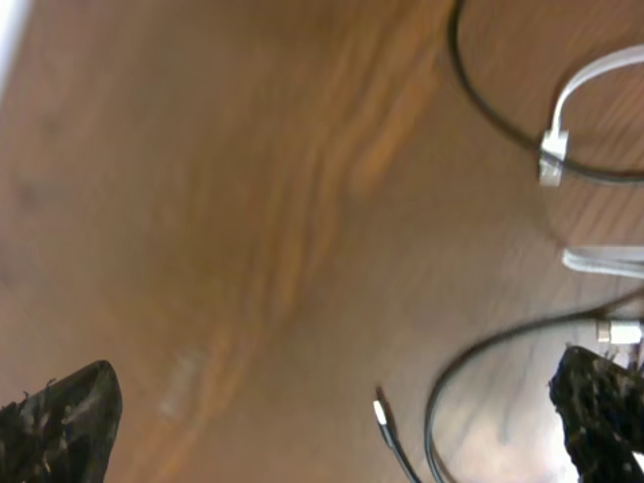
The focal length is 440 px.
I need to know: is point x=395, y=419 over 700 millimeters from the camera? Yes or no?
no
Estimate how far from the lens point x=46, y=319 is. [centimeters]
43.3 centimeters
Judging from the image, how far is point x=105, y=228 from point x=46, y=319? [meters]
0.127 meters
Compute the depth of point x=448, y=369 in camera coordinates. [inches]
12.1 inches
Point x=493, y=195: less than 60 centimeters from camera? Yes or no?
yes
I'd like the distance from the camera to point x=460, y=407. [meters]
0.307 meters
